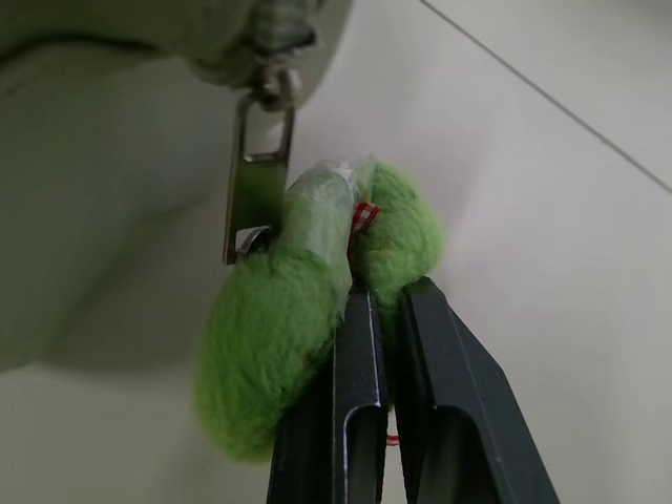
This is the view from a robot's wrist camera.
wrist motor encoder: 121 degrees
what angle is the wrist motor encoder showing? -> the wrist motor encoder is showing 121 degrees.
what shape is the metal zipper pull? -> long and roughly rectangular
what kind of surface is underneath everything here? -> a pale surface with a dark line
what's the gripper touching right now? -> a fuzzy green thing
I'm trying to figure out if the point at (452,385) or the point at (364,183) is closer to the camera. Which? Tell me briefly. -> The point at (452,385), it seems.
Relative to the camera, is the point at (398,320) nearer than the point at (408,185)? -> yep
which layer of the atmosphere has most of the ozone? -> the stratosphere
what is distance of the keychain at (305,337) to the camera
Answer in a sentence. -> The camera is 6.1 cm from the keychain at (305,337).
